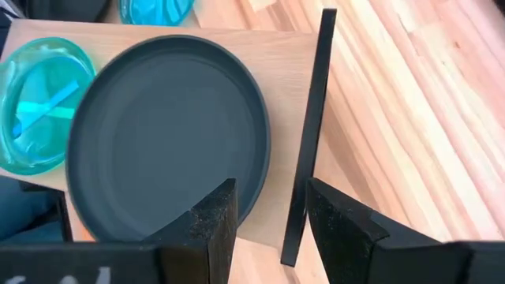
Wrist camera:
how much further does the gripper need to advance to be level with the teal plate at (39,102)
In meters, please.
0.20 meters ahead.

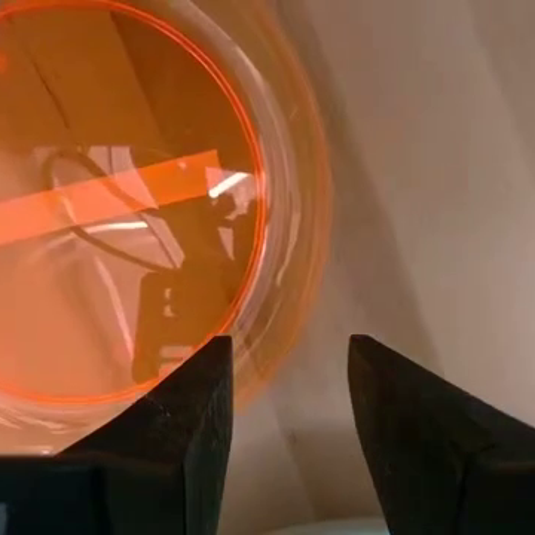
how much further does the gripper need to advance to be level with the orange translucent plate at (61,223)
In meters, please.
0.04 meters ahead.

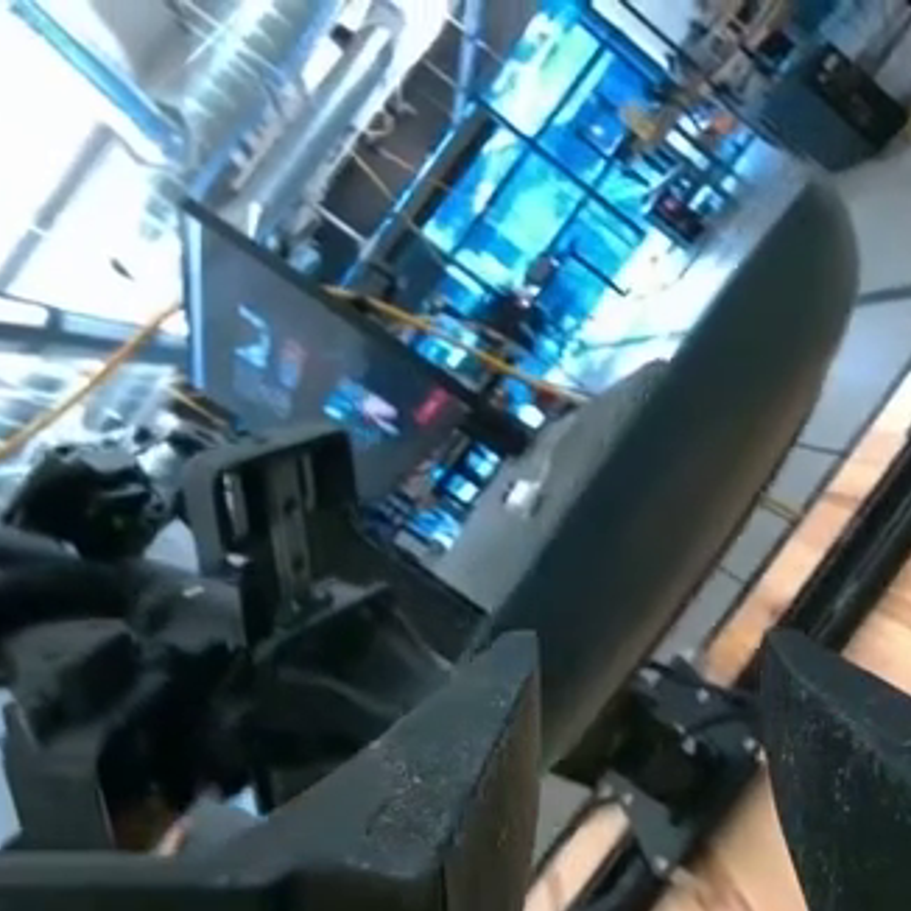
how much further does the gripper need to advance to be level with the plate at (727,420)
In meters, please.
0.05 meters ahead.

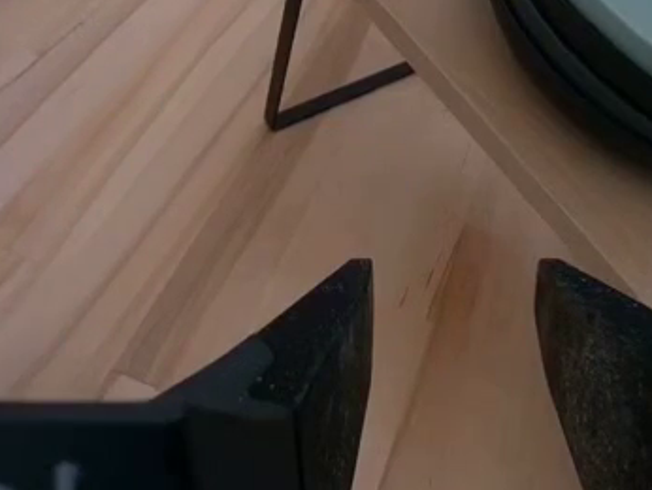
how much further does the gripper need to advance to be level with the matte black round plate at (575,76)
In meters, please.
0.13 meters ahead.

